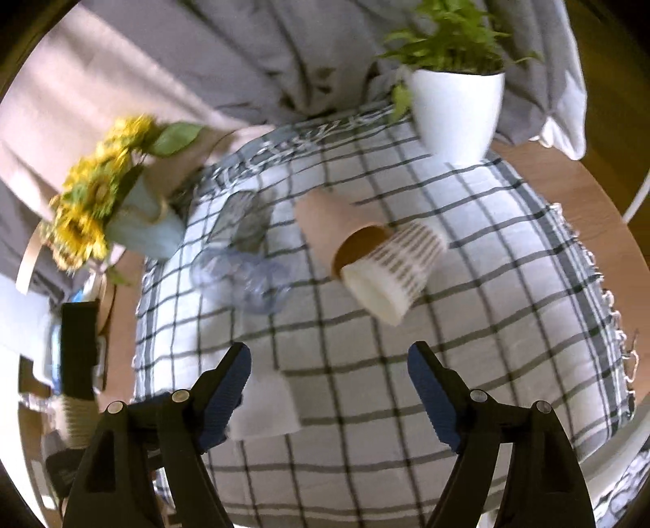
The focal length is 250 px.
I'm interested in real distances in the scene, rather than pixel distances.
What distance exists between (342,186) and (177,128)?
0.30 meters

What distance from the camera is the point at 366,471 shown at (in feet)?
0.61

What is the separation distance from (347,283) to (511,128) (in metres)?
0.39

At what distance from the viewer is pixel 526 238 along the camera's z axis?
0.23m

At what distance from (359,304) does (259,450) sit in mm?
201

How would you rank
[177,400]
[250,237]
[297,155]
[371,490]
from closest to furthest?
[177,400], [371,490], [250,237], [297,155]

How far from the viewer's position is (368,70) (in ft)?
0.99

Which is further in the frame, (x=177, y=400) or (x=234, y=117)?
(x=234, y=117)

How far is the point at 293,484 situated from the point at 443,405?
224 millimetres

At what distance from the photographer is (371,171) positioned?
349 mm

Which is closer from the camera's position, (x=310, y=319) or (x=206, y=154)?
(x=310, y=319)

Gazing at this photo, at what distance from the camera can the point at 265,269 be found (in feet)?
0.85

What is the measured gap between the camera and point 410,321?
0.788 feet

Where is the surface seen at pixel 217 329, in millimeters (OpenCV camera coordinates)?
(-147, 68, 308)

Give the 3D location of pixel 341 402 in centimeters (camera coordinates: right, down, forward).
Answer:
(1.3, 12.2, 22.5)

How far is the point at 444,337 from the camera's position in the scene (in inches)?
8.72

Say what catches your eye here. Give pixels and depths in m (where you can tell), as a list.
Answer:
- grey glass (244, 223)
- green plant (455, 105): 0.213 m

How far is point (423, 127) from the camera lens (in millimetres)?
290
